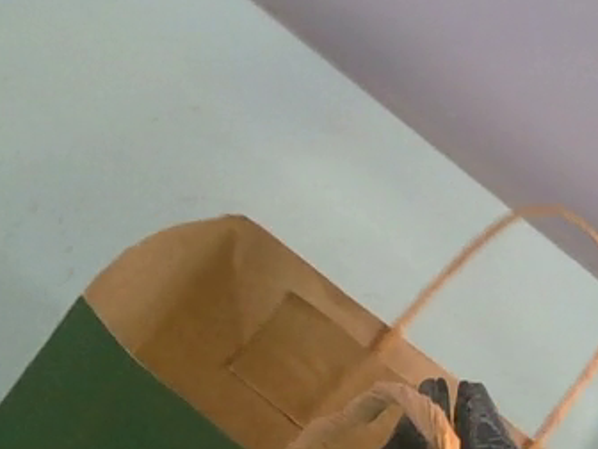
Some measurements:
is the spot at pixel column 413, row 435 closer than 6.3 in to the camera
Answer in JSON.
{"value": true}
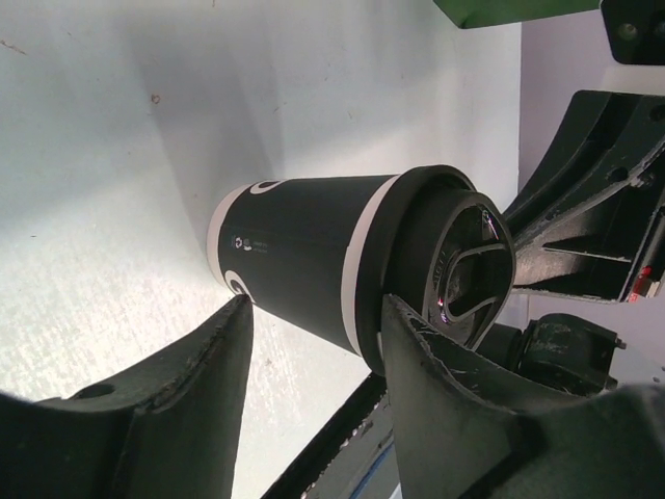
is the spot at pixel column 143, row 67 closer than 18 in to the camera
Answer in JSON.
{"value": true}
